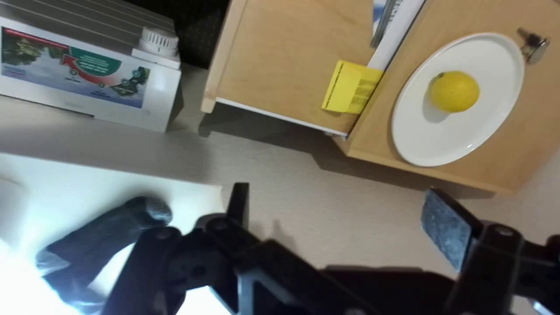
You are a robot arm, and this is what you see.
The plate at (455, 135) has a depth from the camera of 65.9 cm.
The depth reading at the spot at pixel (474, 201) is 95.3 cm.
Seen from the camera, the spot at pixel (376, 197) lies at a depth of 82.0 cm.
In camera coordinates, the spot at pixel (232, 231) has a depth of 11.2 cm.
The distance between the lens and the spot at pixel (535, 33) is 56.3 cm.
